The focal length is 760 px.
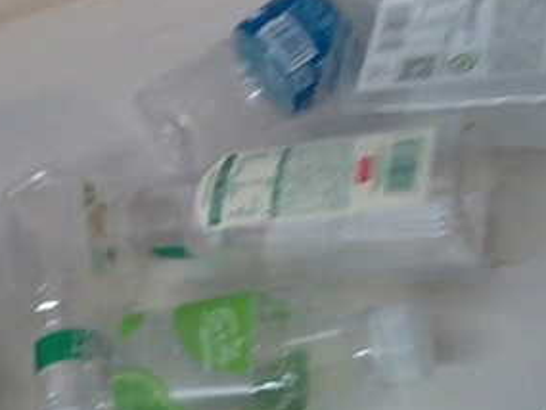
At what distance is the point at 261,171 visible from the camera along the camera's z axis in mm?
355

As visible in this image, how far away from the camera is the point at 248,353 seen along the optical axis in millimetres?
319

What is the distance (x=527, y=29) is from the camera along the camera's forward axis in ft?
1.115

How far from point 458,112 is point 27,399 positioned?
0.293 m

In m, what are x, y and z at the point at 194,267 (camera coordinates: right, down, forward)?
(-0.045, 0.035, 0.421)

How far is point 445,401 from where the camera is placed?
330 mm

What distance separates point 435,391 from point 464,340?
0.083ft

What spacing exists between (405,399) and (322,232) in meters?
0.080

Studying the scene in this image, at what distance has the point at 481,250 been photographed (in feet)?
1.094

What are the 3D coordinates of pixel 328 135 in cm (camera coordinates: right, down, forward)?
(2.5, -3.3, 36.1)

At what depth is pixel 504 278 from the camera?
345 mm

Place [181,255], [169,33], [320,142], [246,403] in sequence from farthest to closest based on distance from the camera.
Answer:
[169,33] > [181,255] > [320,142] > [246,403]

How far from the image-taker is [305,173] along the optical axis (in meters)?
0.340

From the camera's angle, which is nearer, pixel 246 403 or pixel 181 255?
pixel 246 403

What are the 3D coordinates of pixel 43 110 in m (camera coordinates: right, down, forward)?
(-0.186, -0.077, 0.590)

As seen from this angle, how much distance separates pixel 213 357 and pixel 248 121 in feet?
0.496

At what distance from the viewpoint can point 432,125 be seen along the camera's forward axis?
325 mm

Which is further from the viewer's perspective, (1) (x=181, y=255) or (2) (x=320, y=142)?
(1) (x=181, y=255)

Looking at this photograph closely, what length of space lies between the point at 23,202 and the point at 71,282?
0.248 ft

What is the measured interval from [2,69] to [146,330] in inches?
15.90

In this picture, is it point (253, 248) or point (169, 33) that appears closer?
point (253, 248)

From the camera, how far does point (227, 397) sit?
1.041 feet

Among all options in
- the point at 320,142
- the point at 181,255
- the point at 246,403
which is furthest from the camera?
the point at 181,255
